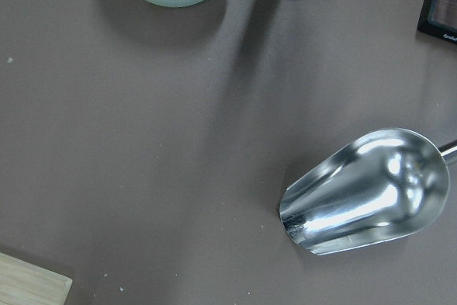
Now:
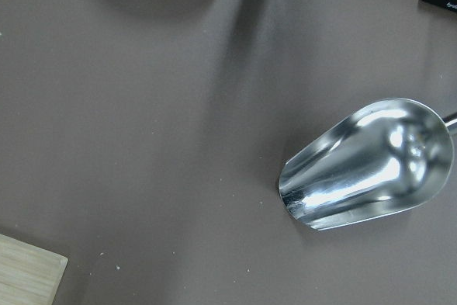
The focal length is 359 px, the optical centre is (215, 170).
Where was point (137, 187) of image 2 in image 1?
[142, 210]
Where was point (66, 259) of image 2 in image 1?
[70, 280]
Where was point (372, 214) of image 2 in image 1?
[371, 240]
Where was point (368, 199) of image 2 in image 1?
[367, 225]
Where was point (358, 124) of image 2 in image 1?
[357, 151]
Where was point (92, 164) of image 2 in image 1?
[98, 186]
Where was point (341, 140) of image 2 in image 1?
[341, 166]
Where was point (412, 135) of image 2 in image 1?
[409, 163]
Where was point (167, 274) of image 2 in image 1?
[169, 296]
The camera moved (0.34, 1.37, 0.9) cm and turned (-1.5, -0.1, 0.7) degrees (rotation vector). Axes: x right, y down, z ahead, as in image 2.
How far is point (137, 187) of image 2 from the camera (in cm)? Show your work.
Same point in image 1: (142, 210)
Lens distortion: small
With the camera's turn undone = (142, 210) rotated by (1.5, 0.1, -0.7) degrees = (143, 201)
Parallax in y = 201 - 187 = 14 px
Pixels from centre = 201 - 170 = 31 px
Depth = (focal length × move down - pixels from centre × move ahead) / parallax = (359 × 1.37 - 31 × 0.9) / 14 = (491.83 - 27.9) / 14 = 463.93 / 14 = 33.1 cm
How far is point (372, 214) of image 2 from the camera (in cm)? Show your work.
Same point in image 1: (371, 240)
Lens distortion: small
With the camera's turn undone = (371, 240) rotated by (1.5, 0.1, -0.7) degrees = (372, 228)
Parallax in y = 228 - 214 = 14 px
Pixels from centre = 228 - 170 = 58 px
Depth = (focal length × move down - pixels from centre × move ahead) / parallax = (359 × 1.37 - 58 × 0.9) / 14 = (491.83 - 52.2) / 14 = 439.63 / 14 = 31.4 cm
